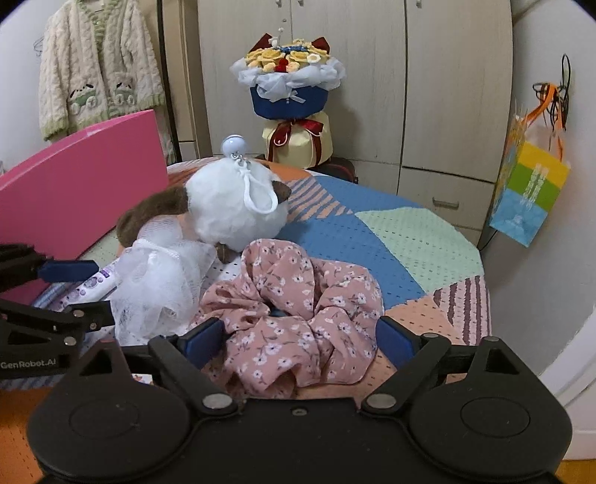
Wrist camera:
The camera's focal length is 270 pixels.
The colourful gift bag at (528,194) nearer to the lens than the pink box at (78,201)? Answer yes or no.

no

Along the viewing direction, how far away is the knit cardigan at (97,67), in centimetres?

The camera is 64.0cm from the knit cardigan at (97,67).

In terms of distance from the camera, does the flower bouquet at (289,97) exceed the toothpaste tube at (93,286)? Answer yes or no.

yes

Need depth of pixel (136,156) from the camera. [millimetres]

272mm or so.

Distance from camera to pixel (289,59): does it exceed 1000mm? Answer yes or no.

no

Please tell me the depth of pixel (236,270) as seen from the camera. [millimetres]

It's roughly 199mm from the lens.

